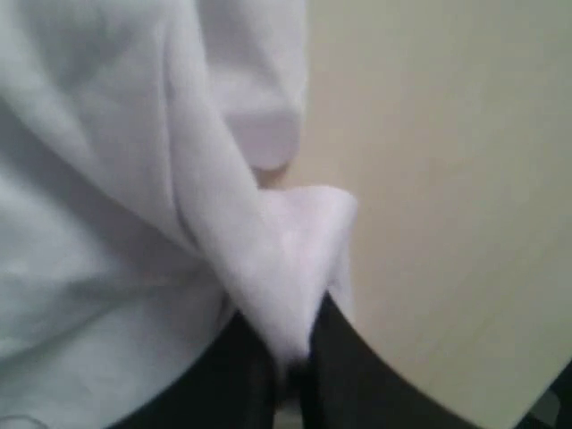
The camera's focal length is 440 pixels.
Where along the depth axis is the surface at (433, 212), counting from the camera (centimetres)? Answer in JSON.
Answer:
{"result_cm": 12.1}
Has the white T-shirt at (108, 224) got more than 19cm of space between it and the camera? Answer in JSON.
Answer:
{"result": false}
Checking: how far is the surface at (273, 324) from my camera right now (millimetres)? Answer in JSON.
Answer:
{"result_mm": 91}
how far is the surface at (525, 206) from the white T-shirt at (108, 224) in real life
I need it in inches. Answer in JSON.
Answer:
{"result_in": 4.3}
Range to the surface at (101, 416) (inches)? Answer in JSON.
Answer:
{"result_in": 4.5}
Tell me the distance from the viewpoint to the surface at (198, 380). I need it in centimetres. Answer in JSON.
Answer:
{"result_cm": 7.1}
